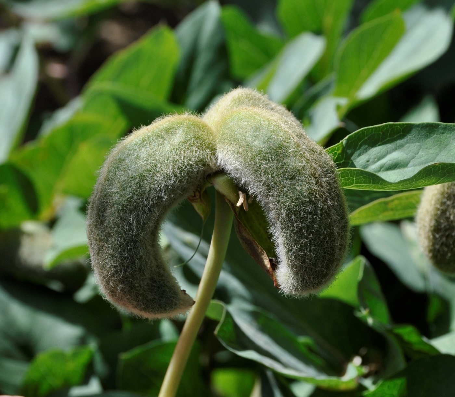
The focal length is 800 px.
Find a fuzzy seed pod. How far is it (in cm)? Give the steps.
Position in the image: (284, 186)
Endpoints: (236, 90), (331, 278)
Apparent span = sqrt((331 - 236)**2 + (278 - 90)**2) = 211 px
Physical span ~ 4.1 cm
Depth = focal length * physical span / apparent span = 800 * 4.1 / 211 = 15.5 cm
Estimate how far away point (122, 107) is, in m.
0.278
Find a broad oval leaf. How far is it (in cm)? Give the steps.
Position in the image: (278, 348)
Endpoints: (222, 319), (354, 387)
Apparent span = sqrt((354 - 222)**2 + (387 - 319)**2) = 148 px
Physical span ~ 3.9 cm
Depth = focal length * physical span / apparent span = 800 * 3.9 / 148 = 21.1 cm
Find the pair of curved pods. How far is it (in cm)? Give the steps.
Position in the image: (187, 167)
Endpoints: (87, 227), (335, 172)
Apparent span = sqrt((335 - 87)**2 + (227 - 172)**2) = 254 px
Physical span ~ 5.0 cm
Depth = focal length * physical span / apparent span = 800 * 5.0 / 254 = 15.7 cm
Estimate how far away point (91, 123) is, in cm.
27.9
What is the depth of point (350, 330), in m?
0.235
